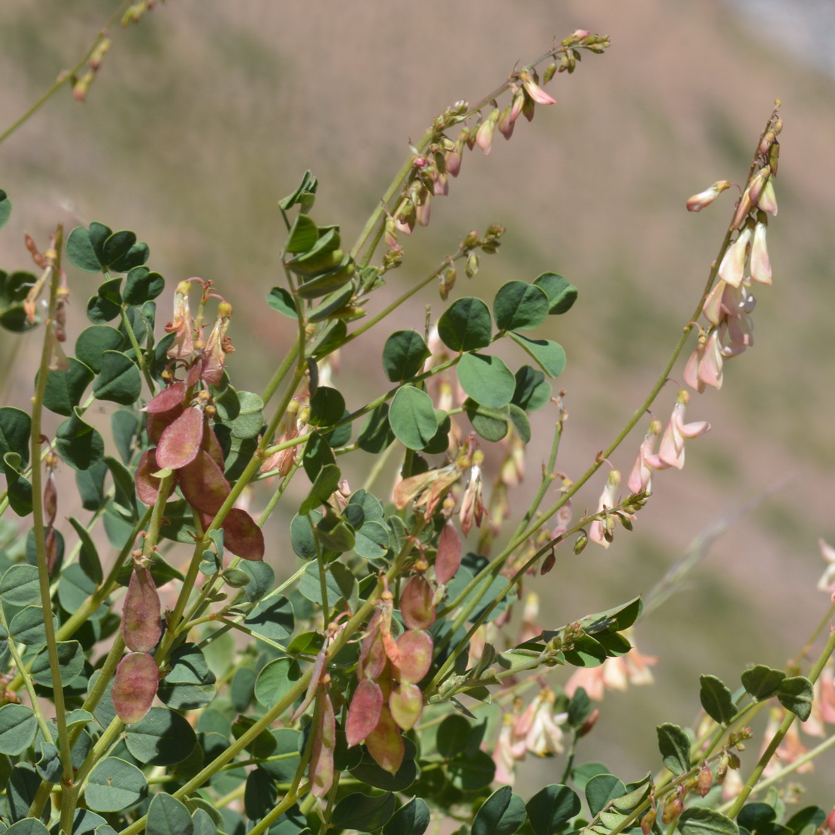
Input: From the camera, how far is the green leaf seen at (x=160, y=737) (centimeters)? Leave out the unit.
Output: 28
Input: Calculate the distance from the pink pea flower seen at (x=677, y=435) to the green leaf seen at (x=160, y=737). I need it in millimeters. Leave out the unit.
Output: 136
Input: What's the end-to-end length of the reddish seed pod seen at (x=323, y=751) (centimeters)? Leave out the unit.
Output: 2
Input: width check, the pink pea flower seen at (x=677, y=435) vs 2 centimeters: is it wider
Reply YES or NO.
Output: NO.
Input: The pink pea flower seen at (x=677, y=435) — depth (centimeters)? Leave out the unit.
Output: 32
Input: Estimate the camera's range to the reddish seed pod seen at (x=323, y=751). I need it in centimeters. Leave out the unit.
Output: 25
